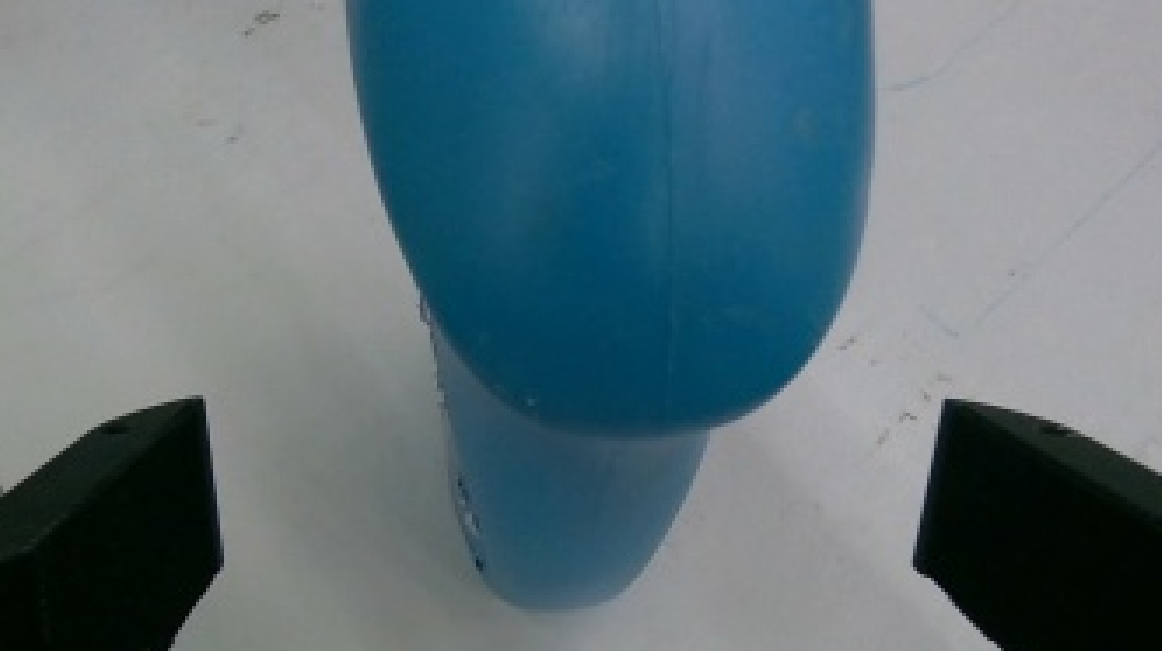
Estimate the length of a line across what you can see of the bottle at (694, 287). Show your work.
True size ~ 4.1 cm
Edge pixels: (418, 287), (845, 287)
Size in pixels = 845 - 418 = 427 px
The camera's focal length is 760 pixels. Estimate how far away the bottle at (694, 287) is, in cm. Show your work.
Depth = focal length * true size / size in pixels = 760 * 4.1 / 427 = 7.3 cm
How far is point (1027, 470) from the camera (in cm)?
8.0
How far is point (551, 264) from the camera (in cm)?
6.8
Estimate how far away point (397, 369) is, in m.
0.23
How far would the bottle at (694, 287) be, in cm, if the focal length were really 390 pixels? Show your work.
Depth = focal length * true size / size in pixels = 390 * 4.1 / 427 = 3.7 cm
